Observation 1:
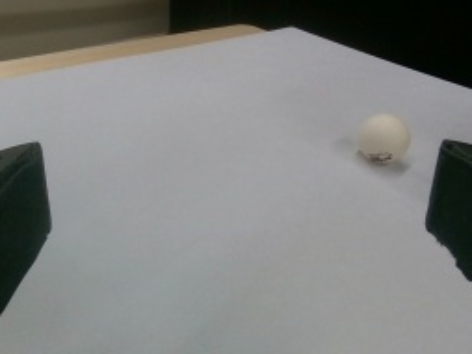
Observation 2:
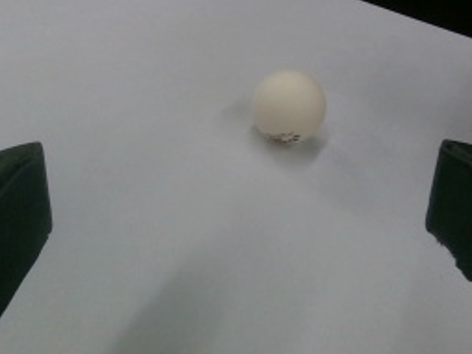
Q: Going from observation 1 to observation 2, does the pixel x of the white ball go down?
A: Yes.
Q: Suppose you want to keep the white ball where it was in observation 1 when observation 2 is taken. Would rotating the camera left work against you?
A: No.
